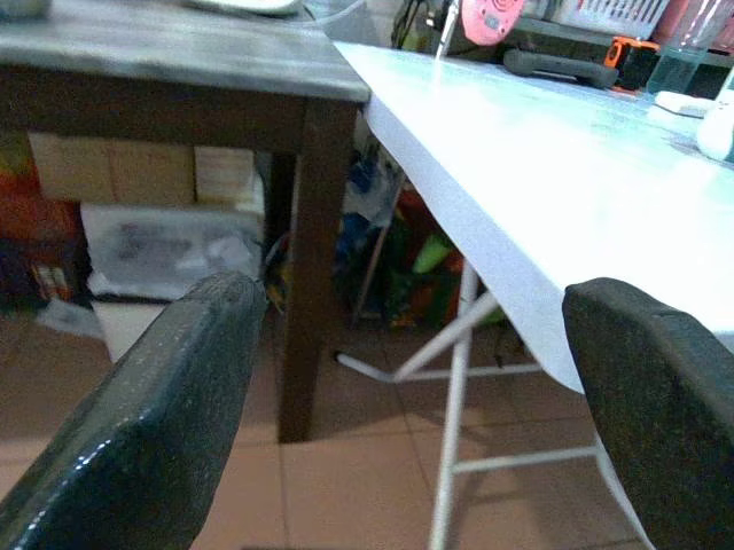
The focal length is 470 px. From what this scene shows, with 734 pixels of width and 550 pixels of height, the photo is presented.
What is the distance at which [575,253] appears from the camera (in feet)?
0.815

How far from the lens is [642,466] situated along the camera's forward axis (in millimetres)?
74

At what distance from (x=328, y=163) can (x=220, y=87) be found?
153mm

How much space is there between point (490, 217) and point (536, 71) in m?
0.649

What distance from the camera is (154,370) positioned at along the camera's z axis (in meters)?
0.061

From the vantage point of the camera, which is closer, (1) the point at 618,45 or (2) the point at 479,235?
(2) the point at 479,235

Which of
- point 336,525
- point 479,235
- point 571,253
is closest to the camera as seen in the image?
point 571,253

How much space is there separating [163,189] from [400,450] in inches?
30.00

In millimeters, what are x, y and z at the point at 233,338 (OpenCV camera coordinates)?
(-23, 13, 81)

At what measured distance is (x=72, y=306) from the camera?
110.9 cm

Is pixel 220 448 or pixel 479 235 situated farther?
pixel 479 235

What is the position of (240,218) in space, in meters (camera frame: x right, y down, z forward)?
(-0.291, -0.111, 1.070)

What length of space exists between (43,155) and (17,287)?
1.141 feet

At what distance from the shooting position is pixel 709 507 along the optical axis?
6.1cm

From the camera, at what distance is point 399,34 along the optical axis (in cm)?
106.2

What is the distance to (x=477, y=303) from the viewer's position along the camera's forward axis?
64.8 centimetres

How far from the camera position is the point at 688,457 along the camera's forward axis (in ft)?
0.209

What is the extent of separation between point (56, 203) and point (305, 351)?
68.0 cm

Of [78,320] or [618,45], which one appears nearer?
[618,45]

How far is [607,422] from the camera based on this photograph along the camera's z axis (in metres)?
0.085

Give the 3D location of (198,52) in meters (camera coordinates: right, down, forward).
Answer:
(-0.195, -0.249, 0.539)

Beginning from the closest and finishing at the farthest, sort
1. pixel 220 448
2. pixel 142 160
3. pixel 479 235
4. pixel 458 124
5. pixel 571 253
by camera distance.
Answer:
pixel 220 448, pixel 571 253, pixel 479 235, pixel 458 124, pixel 142 160

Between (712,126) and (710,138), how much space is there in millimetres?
12
